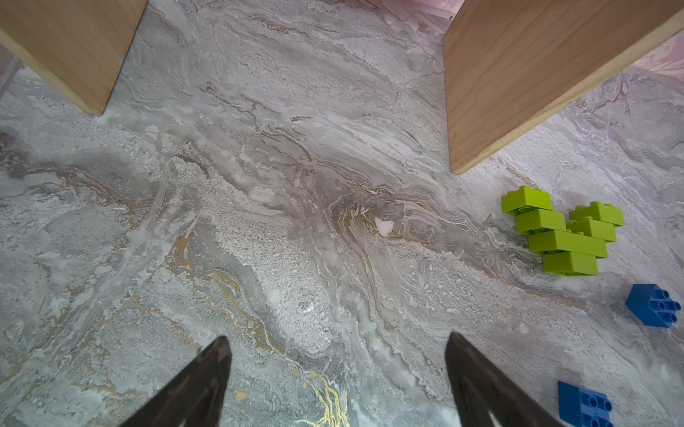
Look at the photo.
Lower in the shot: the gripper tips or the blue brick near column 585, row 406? The blue brick near column 585, row 406
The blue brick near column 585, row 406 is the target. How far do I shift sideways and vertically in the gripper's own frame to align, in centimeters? 23.0cm right, 16.7cm down
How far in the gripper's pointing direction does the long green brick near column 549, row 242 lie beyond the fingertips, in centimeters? 15.2cm
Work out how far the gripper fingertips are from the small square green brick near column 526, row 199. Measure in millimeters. 267mm
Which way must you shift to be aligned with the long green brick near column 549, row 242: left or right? Right
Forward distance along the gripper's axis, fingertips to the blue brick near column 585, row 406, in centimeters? 5.9cm
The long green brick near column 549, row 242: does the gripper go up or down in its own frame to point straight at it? Down
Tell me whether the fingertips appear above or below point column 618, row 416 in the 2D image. Above
